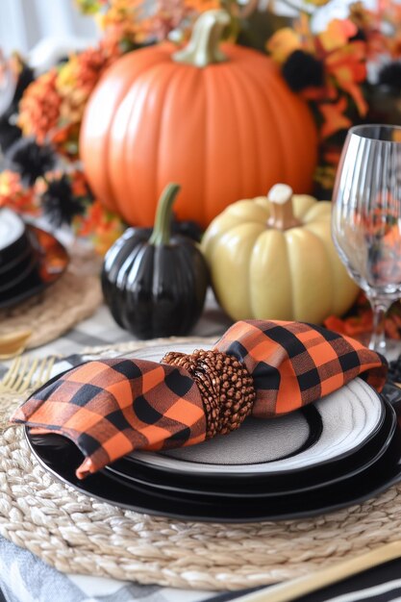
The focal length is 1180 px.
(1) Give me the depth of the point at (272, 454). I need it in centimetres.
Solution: About 83 cm.
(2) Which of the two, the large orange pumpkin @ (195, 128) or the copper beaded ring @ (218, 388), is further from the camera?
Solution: The large orange pumpkin.
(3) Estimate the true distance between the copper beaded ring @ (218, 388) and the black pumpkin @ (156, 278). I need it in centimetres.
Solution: About 32 cm.
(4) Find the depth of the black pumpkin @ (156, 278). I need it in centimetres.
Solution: About 116 cm.
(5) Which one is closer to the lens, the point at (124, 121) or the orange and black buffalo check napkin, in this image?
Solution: The orange and black buffalo check napkin.
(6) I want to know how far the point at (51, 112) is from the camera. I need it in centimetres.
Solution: About 155 cm.
